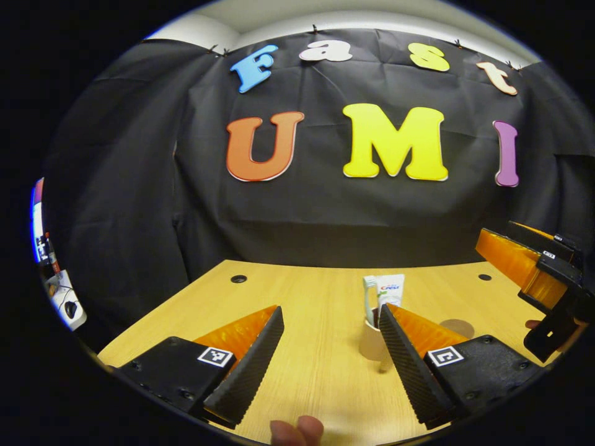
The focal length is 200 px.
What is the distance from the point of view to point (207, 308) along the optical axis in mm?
402

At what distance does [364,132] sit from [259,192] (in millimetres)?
408

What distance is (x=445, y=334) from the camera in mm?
72

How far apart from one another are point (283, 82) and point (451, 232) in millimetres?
890

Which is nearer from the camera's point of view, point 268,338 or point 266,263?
point 268,338

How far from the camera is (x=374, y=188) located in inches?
22.15

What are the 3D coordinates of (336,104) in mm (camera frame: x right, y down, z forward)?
(108, -452, 546)

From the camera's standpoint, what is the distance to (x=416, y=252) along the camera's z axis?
22.58 inches

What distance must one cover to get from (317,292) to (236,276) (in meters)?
0.258

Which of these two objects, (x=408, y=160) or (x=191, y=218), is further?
(x=191, y=218)

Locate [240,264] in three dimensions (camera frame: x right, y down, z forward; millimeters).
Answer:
(-208, 162, 671)

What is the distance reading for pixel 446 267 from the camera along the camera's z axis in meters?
0.514

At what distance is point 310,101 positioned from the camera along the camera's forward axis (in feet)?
1.882

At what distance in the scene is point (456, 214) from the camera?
0.495 metres

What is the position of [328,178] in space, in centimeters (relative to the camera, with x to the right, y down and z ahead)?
(9.4, -15.9, 59.5)

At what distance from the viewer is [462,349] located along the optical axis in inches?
1.87

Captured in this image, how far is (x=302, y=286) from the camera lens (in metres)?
0.514

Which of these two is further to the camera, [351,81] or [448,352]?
[351,81]

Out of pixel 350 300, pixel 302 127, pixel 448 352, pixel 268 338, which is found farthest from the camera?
pixel 302 127

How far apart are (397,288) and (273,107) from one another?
0.736 meters

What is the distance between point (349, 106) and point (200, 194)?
25.09 inches

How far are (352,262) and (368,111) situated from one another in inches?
22.65

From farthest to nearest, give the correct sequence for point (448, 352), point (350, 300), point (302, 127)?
1. point (302, 127)
2. point (350, 300)
3. point (448, 352)
